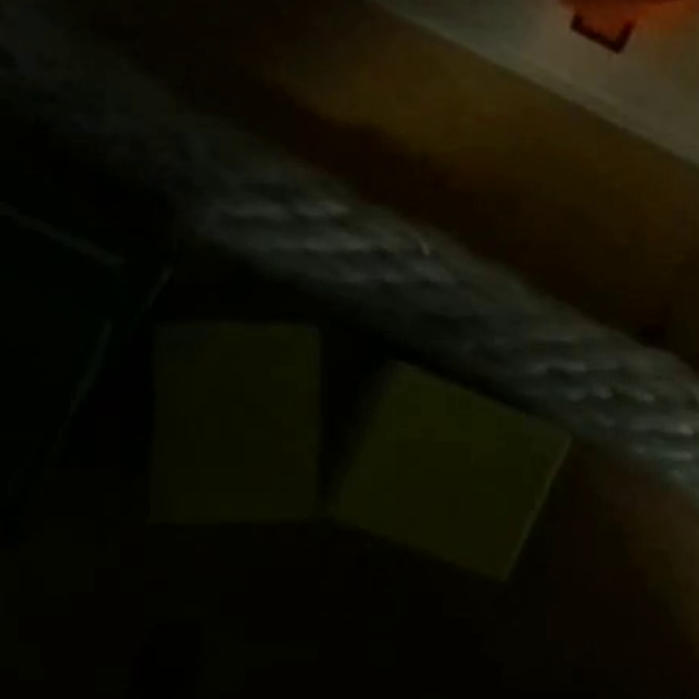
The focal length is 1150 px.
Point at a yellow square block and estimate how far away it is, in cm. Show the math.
Position in the image: (453, 462)
Edge pixels: (356, 436), (538, 511)
Apparent size = sqrt((538 - 356)^2 + (511 - 436)^2) = 197 px
True size: about 3.3 cm
Depth = focal length * true size / apparent size = 1150 * 3.3 / 197 = 19.3 cm
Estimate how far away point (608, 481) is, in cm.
20.6
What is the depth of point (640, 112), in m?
0.181
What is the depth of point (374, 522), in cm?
18.9
